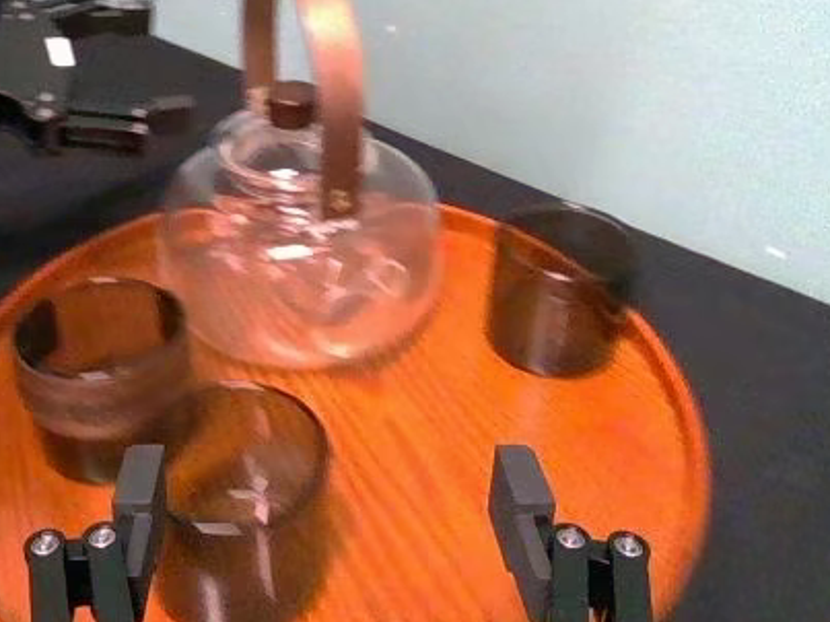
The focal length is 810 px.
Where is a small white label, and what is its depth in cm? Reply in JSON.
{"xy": [60, 48], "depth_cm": 39.4}
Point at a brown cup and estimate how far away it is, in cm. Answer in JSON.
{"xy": [101, 347], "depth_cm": 37.3}
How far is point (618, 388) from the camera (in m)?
0.37
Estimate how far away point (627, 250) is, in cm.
37.4
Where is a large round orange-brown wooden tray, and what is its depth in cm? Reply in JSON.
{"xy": [417, 421], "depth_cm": 35.9}
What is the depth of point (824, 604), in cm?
28.1
